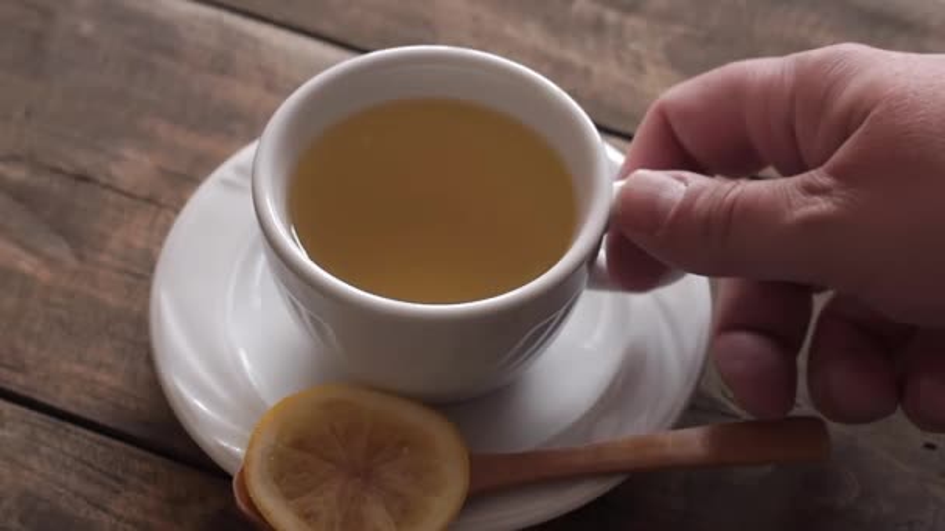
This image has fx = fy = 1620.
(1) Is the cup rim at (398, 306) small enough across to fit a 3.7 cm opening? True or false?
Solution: False
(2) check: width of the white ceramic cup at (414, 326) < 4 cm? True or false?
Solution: False
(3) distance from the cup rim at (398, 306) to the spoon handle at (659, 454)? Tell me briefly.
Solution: 8.4 cm or so.
